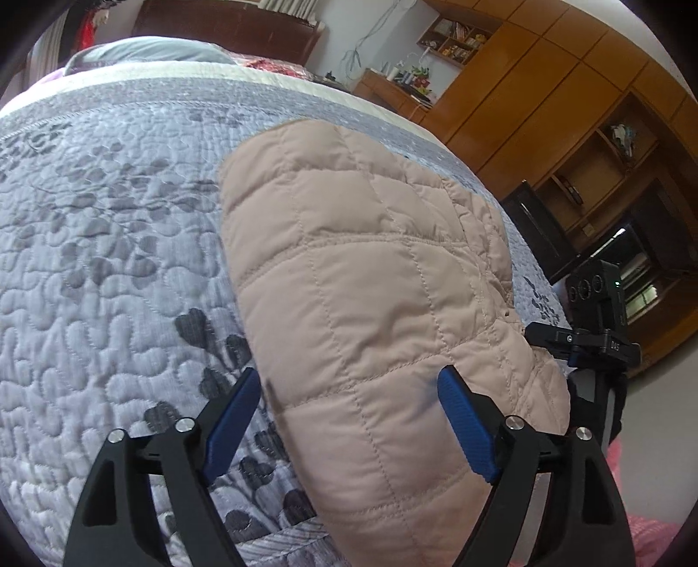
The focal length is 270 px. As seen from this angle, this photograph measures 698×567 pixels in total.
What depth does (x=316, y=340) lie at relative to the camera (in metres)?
0.116

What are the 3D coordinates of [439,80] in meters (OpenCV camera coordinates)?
(1.049, -2.487, 2.198)

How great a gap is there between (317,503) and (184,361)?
0.107m

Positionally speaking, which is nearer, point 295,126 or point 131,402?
point 131,402

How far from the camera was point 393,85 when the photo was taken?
78.49 inches

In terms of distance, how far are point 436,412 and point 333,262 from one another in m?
0.085

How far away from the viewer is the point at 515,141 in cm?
131.4

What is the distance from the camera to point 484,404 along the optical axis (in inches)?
3.26

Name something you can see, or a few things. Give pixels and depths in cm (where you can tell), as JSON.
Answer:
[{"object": "beige quilted puffer jacket", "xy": [371, 279], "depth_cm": 12.8}, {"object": "grey floral bedspread", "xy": [109, 244]}, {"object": "dark headboard", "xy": [217, 22]}]

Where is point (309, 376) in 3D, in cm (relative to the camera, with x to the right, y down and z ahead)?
(-1.7, 3.5, 11.3)

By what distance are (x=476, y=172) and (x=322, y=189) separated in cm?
191.7

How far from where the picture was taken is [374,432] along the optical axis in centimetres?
10.0

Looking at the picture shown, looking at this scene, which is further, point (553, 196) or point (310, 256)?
point (553, 196)

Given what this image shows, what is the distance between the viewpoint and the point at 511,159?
1377 millimetres

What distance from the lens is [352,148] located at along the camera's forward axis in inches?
6.95

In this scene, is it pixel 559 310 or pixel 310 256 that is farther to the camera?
pixel 559 310

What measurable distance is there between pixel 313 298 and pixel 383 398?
5.4 centimetres

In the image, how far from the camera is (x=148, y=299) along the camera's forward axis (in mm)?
135
